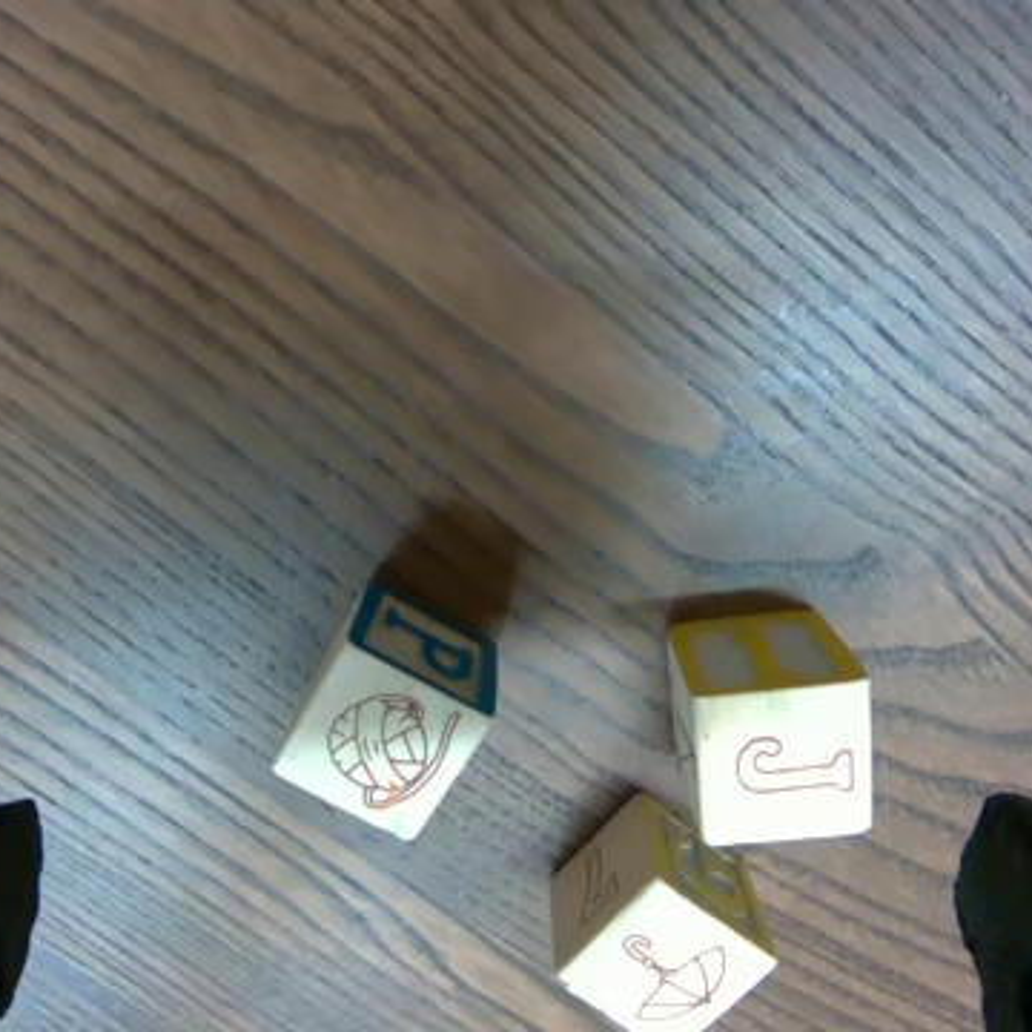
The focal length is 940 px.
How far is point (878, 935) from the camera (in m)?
0.206
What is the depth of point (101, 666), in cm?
19.7
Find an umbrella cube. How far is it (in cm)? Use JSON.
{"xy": [666, 950], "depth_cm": 17.4}
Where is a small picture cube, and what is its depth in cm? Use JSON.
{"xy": [385, 735], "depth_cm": 16.3}
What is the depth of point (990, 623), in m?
0.182
